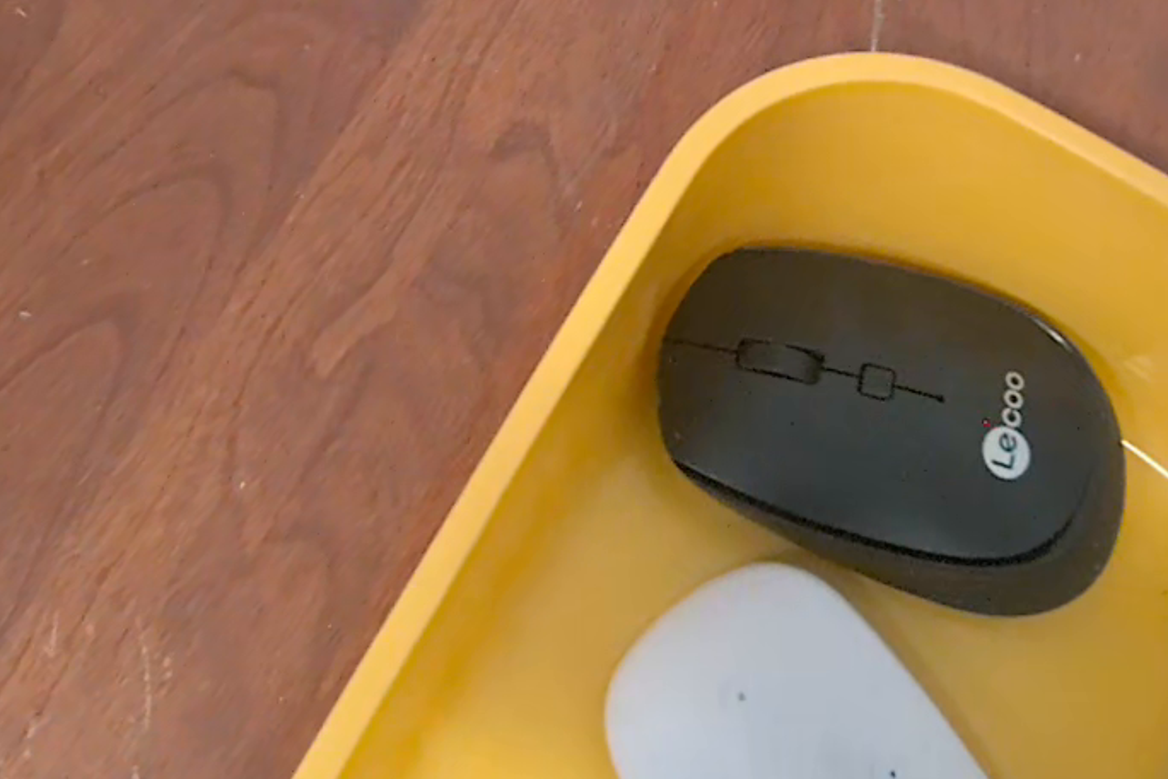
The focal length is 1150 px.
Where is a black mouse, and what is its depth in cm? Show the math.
Position in the image: (875, 405)
Opposite edges: (840, 563), (950, 281)
Apparent span = √((950 − 840)² + (563 − 281)²) = 303 px
Real span ≈ 5.7 cm
Distance = focal length × real span / apparent span = 1150 × 5.7 / 303 = 21.6 cm
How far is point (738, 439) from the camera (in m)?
0.228
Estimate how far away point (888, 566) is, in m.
0.224
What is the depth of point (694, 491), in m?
0.245
